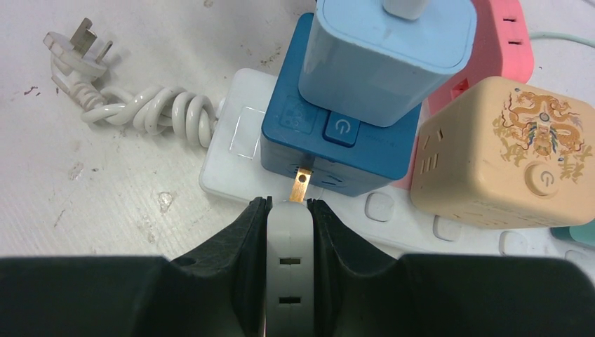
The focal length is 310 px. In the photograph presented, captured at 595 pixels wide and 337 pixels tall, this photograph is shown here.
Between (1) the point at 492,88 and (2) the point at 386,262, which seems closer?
(2) the point at 386,262

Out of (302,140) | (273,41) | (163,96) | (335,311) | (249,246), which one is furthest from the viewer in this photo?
(273,41)

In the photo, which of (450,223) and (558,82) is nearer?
(450,223)

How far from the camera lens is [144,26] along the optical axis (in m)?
0.211

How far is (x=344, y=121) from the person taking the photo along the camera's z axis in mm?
116

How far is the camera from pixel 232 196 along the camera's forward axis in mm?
169

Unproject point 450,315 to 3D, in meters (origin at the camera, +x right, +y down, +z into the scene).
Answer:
(0.015, 0.015, 0.030)

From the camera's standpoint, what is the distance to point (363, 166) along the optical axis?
0.116m

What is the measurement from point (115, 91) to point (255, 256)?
0.169 meters

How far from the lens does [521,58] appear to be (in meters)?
0.141

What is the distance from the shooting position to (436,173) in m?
0.150

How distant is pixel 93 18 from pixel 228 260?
0.726ft

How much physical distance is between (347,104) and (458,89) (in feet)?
0.338

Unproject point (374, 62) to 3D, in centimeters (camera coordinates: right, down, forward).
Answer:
(2.1, -2.8, 8.1)

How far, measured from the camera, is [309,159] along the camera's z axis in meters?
0.122

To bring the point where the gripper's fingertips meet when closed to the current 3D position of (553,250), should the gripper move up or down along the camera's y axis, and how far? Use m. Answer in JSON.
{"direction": "down", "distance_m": 0.032}

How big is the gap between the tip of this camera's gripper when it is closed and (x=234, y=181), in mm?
38

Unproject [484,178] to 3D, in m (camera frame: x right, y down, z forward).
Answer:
(0.075, 0.004, 0.119)

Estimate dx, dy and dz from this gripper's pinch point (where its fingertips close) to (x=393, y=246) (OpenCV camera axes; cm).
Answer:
(5.9, 2.7, 2.4)

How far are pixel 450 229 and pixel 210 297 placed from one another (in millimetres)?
163

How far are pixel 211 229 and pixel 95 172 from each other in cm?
8.2

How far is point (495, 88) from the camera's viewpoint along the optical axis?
13.0 cm

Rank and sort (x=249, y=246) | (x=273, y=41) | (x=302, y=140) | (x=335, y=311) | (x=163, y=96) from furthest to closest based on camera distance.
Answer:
(x=273, y=41) → (x=163, y=96) → (x=302, y=140) → (x=249, y=246) → (x=335, y=311)

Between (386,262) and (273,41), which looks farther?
(273,41)

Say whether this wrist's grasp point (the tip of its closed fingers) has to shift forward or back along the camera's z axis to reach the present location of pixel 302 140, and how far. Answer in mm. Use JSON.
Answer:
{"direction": "back", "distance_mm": 34}

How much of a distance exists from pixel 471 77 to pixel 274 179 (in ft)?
0.389

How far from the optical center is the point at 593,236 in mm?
164
